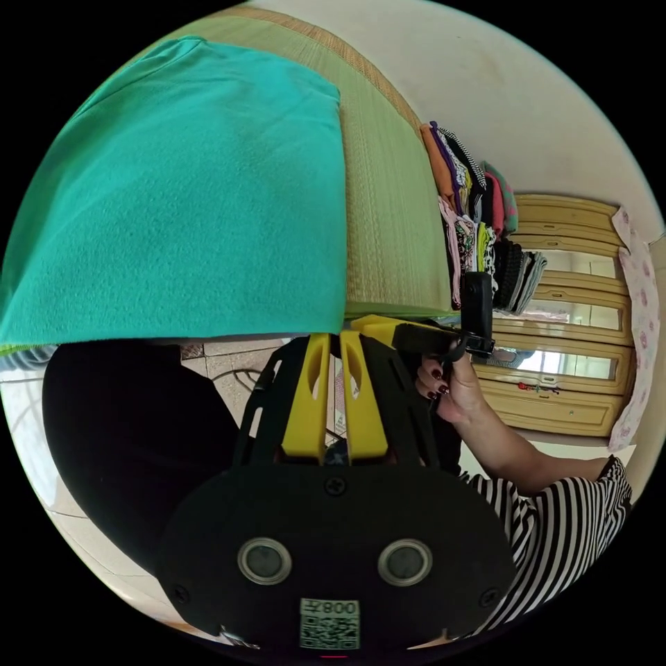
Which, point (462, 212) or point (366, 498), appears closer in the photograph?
point (366, 498)

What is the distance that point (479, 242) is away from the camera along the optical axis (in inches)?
31.46

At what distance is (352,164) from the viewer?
28.7cm

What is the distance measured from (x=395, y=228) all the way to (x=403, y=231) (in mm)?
50

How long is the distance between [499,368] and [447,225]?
1.625 m

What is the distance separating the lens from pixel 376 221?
1.140 ft

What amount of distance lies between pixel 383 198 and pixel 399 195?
0.116 metres

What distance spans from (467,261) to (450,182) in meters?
0.449

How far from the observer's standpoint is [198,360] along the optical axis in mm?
755

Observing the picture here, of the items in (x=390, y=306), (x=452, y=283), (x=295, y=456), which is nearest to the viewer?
(x=295, y=456)

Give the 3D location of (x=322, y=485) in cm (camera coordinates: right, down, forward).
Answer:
(-0.4, 4.3, 4.7)

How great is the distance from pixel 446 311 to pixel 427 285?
280 mm

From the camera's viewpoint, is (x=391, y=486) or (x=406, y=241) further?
(x=406, y=241)

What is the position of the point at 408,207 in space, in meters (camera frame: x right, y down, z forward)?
(0.219, -0.389, 0.480)

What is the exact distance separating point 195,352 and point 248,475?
2.941 feet

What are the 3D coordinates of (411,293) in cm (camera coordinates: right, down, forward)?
(20.4, -11.7, 48.7)

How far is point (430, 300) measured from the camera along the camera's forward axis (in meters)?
0.625

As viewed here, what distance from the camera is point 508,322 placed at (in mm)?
1512

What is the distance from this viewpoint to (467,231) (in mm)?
817

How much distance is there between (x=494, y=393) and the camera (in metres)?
1.587

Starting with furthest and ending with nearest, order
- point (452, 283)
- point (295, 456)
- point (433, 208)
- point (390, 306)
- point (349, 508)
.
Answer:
1. point (452, 283)
2. point (433, 208)
3. point (390, 306)
4. point (295, 456)
5. point (349, 508)

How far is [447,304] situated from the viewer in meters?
0.849

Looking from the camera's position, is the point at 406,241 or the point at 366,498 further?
the point at 406,241
